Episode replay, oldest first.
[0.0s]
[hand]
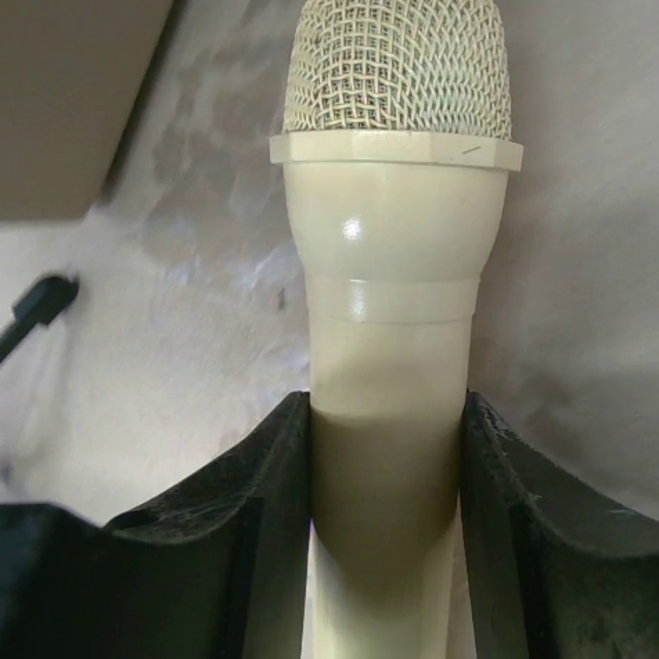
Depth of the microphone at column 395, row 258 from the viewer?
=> 10.5 centimetres.
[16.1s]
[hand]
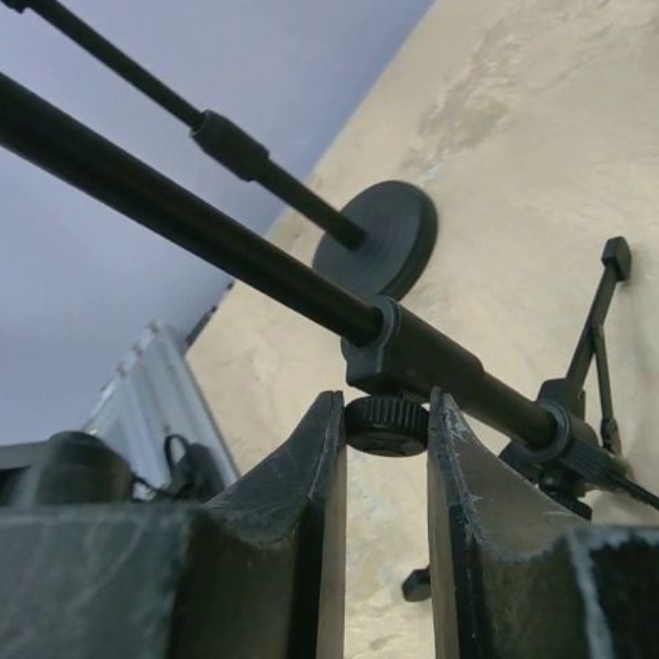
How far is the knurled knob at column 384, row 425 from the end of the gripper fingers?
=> 1.7 centimetres.
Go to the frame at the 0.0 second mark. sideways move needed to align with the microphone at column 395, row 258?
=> 0.2 centimetres right.
